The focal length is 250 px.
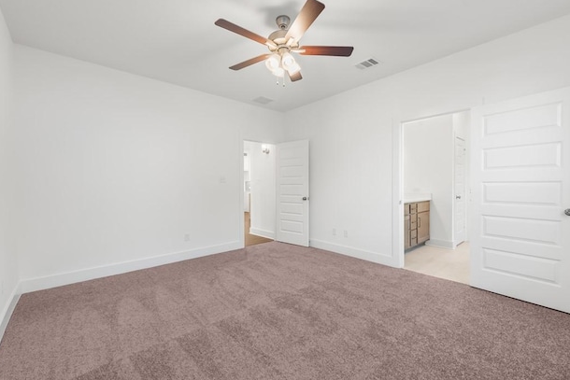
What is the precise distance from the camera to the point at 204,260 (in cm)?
418

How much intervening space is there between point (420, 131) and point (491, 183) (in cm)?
286

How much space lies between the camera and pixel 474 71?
3.06 m

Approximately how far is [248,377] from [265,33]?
3.14 meters

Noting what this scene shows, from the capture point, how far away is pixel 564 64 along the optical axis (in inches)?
98.8

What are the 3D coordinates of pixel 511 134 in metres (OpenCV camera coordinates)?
(2.49, -0.61, 2.72)

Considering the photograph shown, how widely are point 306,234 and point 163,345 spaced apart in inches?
136

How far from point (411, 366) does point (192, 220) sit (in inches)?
146

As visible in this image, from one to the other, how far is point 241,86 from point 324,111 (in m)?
1.67

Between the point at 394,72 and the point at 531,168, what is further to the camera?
the point at 394,72

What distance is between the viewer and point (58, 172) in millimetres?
3224

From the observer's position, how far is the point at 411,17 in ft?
8.17

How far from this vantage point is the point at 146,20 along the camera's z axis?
8.40 ft

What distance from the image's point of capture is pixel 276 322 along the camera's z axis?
229cm

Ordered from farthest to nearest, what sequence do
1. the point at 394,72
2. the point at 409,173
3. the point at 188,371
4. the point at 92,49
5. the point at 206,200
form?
the point at 409,173
the point at 206,200
the point at 394,72
the point at 92,49
the point at 188,371

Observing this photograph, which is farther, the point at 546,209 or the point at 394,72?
the point at 394,72

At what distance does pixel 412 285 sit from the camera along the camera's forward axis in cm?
311

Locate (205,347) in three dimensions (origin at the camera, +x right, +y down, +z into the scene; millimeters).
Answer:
(-618, 1225, 1944)

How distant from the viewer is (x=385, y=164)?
3.95m

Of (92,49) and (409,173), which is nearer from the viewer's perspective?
(92,49)

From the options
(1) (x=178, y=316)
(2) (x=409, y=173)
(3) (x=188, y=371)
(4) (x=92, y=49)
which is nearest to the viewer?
(3) (x=188, y=371)

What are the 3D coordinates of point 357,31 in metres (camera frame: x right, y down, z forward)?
(0.79, -1.72, 2.71)

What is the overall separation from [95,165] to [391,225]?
4.38 m
